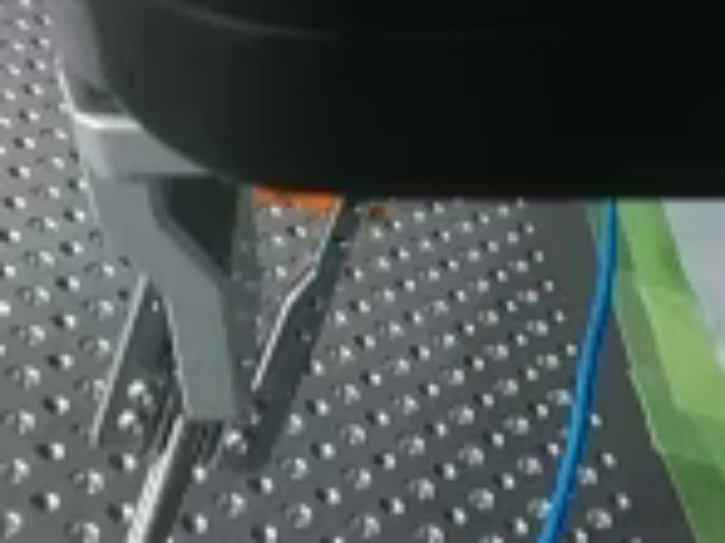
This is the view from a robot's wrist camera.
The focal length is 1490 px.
Which is farther from the spot the photo was taken from, the orange-tipped clip at (298, 328) or the surface at (12, 357)?
Answer:
It would be the surface at (12, 357).
Looking at this photo, what's the depth of the surface at (367, 501)? Use inches.
Answer:
Estimated at 17.2 inches.
Which has more distance from the camera: the surface at (27, 264) or the surface at (12, 76)?
Answer:
I think the surface at (12, 76).
